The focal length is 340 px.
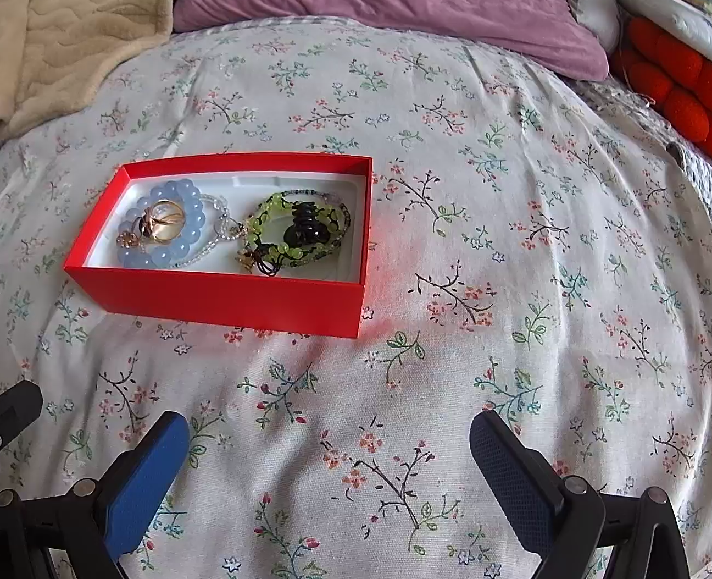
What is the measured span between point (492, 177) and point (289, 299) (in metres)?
0.207

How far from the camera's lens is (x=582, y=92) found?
0.420m

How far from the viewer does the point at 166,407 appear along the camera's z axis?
0.527 feet

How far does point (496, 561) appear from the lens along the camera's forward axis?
0.121 metres

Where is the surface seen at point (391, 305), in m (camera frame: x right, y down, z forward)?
(0.022, 0.010, 0.203)

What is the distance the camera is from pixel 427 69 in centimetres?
31.4

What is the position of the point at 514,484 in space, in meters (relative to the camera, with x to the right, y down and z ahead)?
(0.040, 0.046, 0.066)

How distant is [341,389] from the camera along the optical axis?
0.173 meters

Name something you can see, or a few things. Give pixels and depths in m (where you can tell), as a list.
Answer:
- beige fleece blanket (67, 23)
- black hair clip (306, 227): 0.181 m
- red box (211, 296): 0.162 m
- orange knobbly cushion (688, 84)
- floral sheet (507, 276): 0.215 m
- pale blue bead bracelet (177, 252)

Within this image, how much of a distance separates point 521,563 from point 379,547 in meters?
0.081

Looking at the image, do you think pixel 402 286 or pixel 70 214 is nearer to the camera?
pixel 402 286

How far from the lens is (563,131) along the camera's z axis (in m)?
0.285

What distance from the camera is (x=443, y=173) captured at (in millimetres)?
258

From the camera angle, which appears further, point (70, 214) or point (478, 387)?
point (70, 214)

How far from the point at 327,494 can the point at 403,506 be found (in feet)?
0.127

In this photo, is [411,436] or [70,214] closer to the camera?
[411,436]

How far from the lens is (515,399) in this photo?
0.171 m

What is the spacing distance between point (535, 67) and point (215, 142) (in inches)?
17.23
